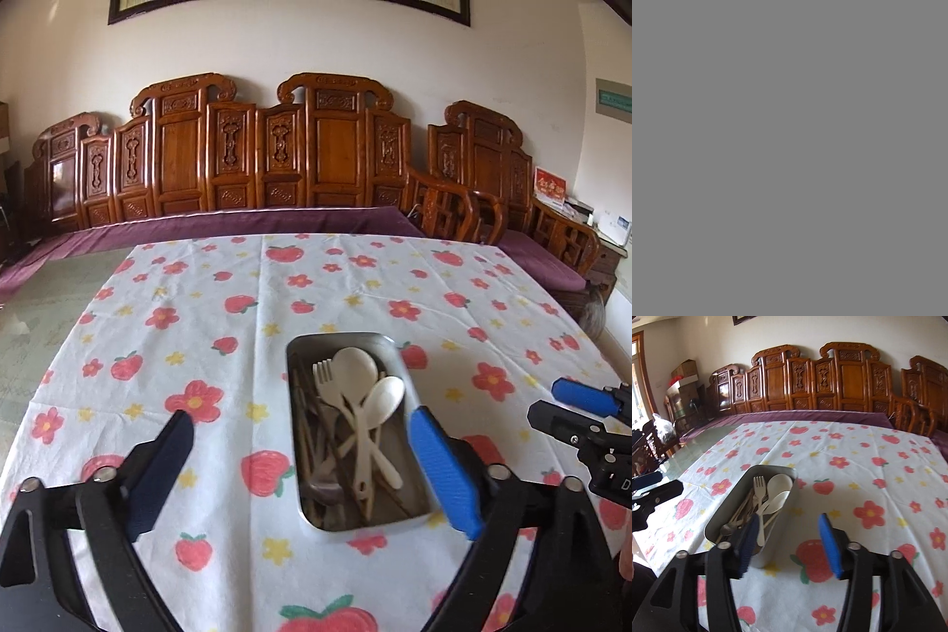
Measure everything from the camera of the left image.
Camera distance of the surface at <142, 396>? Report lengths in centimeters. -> roughly 30.6 centimeters
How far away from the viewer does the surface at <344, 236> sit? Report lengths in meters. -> roughly 0.713 meters
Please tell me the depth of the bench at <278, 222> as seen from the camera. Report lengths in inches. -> roughly 42.8 inches
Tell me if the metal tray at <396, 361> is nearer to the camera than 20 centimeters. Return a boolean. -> false
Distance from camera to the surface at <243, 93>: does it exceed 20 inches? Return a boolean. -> true
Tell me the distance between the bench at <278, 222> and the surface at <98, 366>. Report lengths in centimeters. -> roughly 87.8 centimeters
